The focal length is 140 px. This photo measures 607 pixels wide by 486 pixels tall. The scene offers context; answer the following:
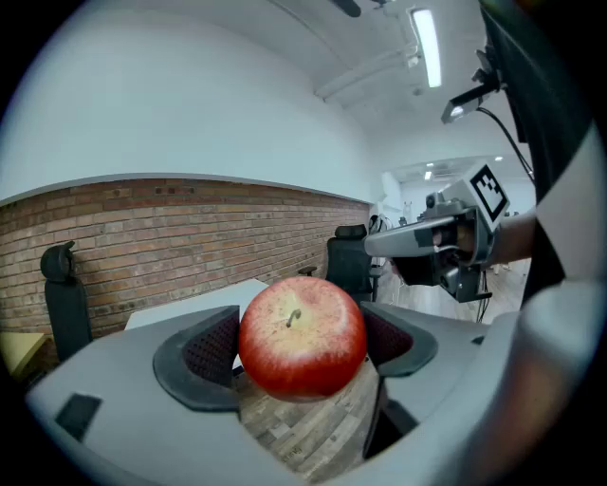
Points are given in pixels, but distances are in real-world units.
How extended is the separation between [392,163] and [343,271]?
2540 mm

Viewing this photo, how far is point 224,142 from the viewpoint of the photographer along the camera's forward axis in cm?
63.6

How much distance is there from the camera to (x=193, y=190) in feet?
2.145

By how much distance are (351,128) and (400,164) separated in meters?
1.227

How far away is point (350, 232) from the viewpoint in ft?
4.805

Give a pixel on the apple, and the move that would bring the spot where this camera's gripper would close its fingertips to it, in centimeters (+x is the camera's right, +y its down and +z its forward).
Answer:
(302, 335), offset (-0.8, -0.1, -3.8)

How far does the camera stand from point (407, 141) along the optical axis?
209.4 centimetres

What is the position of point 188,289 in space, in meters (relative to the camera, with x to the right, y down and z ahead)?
(-0.626, 0.264, 0.635)

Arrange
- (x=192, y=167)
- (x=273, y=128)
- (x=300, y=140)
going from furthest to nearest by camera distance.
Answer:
(x=300, y=140) > (x=273, y=128) > (x=192, y=167)

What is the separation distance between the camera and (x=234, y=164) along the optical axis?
69.9 cm

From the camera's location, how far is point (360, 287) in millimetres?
1248

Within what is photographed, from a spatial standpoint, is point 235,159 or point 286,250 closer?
point 235,159

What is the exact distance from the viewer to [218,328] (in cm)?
6.9

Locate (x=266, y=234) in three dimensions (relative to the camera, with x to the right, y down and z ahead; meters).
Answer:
(-0.271, -0.050, 1.028)

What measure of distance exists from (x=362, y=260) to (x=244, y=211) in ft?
3.648

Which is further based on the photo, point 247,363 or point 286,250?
point 286,250

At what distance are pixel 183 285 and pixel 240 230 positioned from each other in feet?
1.535

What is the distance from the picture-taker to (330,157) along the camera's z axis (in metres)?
1.453
